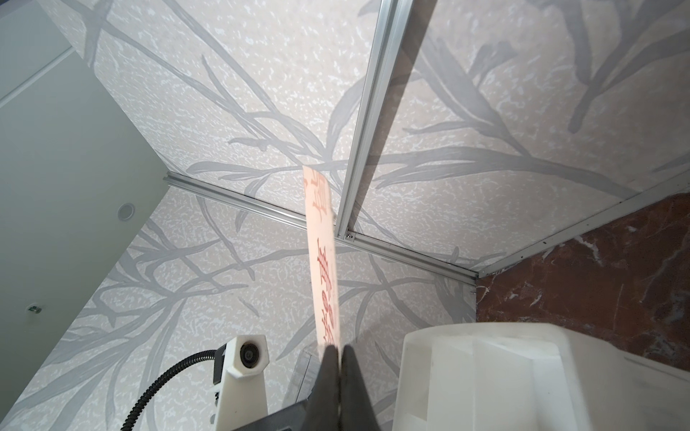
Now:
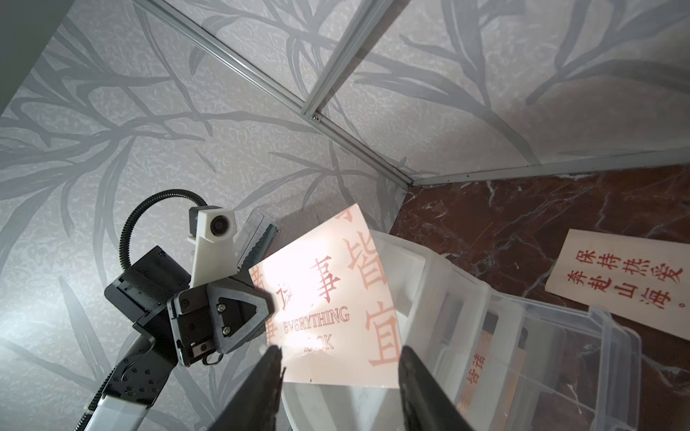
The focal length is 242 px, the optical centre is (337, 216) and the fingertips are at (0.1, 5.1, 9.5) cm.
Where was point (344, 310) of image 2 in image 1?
out of view
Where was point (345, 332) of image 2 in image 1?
out of view
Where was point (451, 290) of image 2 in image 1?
[650, 404]
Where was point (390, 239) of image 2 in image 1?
[478, 330]
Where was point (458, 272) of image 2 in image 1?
[637, 363]
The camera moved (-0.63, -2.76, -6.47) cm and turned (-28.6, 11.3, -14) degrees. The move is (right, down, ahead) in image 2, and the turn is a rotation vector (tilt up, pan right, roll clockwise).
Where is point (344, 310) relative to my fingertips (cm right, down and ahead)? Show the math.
Match in image 1: out of view, so can't triangulate
Depth ≈ 15.3 cm
Right of the camera ≈ 0.5 cm
Down from the camera ≈ 5.5 cm
Offset = (right, down, depth) - fingertips = (0.5, 5.5, 15.3) - (0.1, 5.1, 9.5) = (0.4, 0.4, 5.8) cm
Between the fingers? no
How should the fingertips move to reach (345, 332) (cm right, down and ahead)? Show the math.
Match in image 1: out of view, so can't triangulate
Depth ≈ 15.0 cm
Right of the camera ≈ 0.6 cm
Down from the camera ≈ 6.7 cm
Offset = (right, down, depth) - fingertips = (0.6, 6.7, 15.0) - (0.1, 5.1, 9.5) = (0.5, 1.6, 5.5) cm
Between the fingers? no
